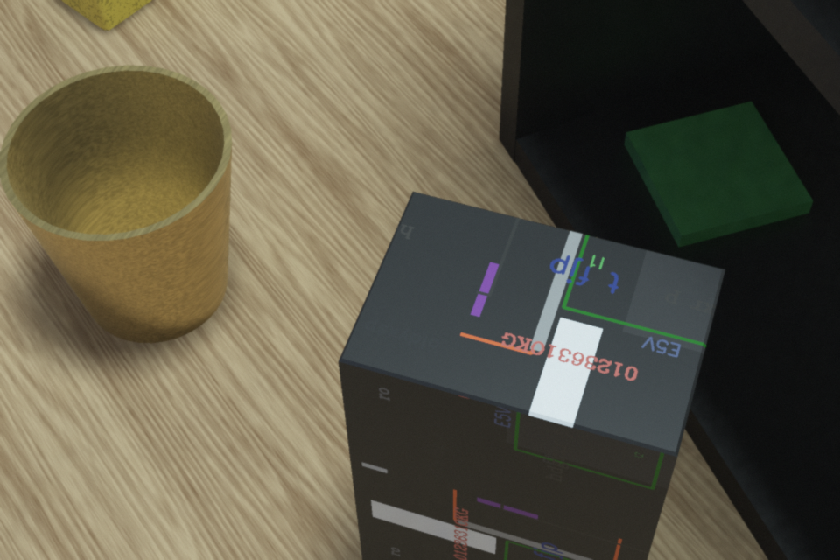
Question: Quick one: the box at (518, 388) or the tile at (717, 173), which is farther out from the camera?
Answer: tile

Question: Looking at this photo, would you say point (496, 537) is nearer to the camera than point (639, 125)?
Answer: Yes.

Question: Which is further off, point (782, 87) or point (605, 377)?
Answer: point (782, 87)

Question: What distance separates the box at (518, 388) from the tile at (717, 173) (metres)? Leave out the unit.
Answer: 0.271

